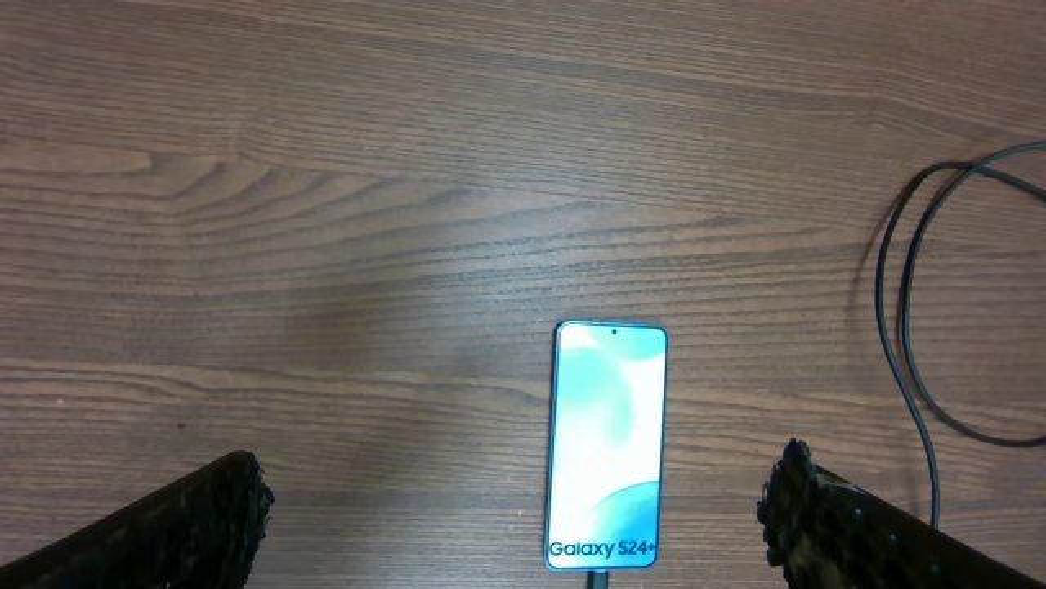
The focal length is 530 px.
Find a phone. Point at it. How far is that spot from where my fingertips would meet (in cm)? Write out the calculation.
Where the fingertips would meet: at (519, 483), depth: about 9.5 cm
Phone: at (612, 354), depth: about 34.4 cm
Forward = object depth - fingertip depth = 34.4 - 9.5 = 24.9 cm
Right of the fingertips: about 5.8 cm
Down from the fingertips: about 0.4 cm
Distance = sqrt(forward^2 + right^2 + down^2) = sqrt(24.9^2 + 5.8^2 + 0.4^2) = 25.6 cm
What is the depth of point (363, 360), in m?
0.33
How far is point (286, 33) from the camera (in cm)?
32.4
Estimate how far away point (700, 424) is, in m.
0.36
